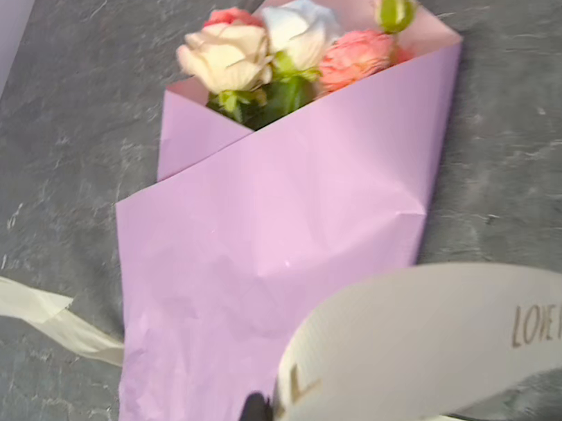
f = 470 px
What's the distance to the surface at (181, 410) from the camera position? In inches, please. It's 14.6in away.
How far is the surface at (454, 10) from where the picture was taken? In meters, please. Roughly 0.346m.
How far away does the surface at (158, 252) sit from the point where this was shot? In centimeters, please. 40.5cm.
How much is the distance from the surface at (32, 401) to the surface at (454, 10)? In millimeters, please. I get 538mm.
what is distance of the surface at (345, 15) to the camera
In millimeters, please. It's 396mm away.
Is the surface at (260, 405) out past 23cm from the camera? no
